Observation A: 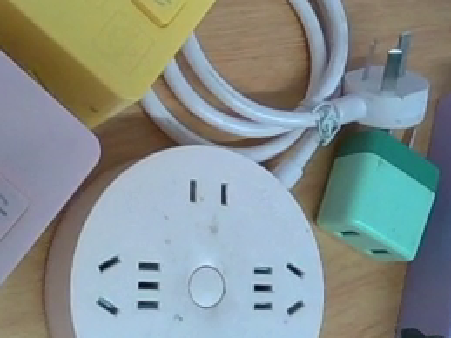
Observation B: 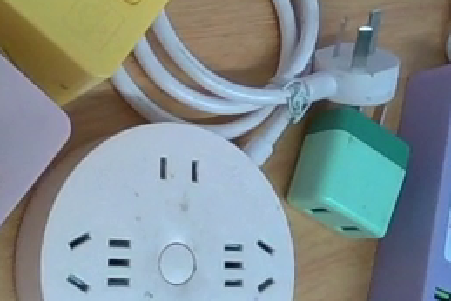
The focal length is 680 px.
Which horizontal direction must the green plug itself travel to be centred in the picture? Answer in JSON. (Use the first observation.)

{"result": "left"}

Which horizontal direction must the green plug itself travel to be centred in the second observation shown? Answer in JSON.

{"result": "left"}

